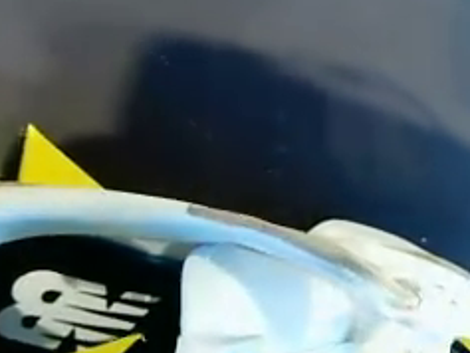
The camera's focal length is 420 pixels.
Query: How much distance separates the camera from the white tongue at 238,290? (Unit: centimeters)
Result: Around 10.9 centimeters
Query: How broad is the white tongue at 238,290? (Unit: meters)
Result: Around 0.022 meters
